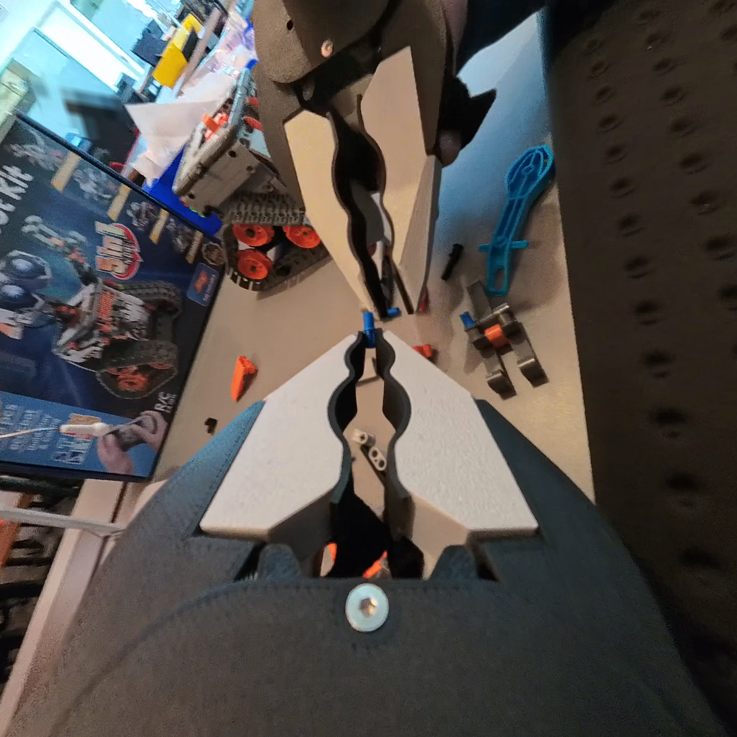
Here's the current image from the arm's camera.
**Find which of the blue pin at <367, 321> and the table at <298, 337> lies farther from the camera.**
table

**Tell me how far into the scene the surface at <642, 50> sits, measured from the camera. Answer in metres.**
0.173

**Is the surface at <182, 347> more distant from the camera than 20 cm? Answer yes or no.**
Yes

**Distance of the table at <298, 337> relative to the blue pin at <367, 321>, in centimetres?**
17.7

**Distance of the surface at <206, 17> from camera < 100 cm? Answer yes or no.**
No

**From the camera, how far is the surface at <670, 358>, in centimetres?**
12.3

